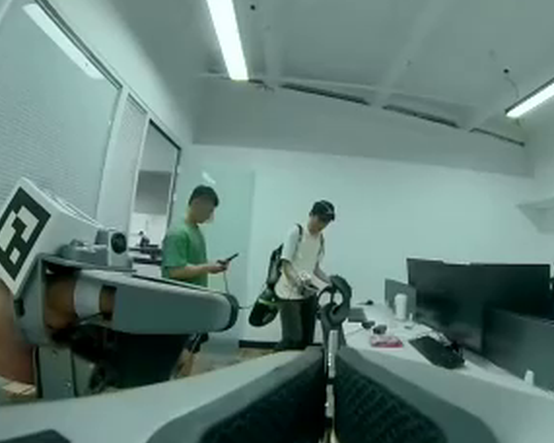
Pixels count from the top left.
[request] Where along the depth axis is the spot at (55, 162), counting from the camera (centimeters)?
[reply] It's roughly 161.1 cm from the lens.
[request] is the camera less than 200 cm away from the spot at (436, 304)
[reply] yes
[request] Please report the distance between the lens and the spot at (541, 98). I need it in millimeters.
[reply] That's 2053 mm.
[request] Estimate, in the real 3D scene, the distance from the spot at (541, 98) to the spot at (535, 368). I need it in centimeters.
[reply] About 276.6 cm, straight-line.
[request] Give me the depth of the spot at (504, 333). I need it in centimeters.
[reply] About 98.6 cm from the camera.
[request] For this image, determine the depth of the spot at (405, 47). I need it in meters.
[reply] 2.533 m or so.
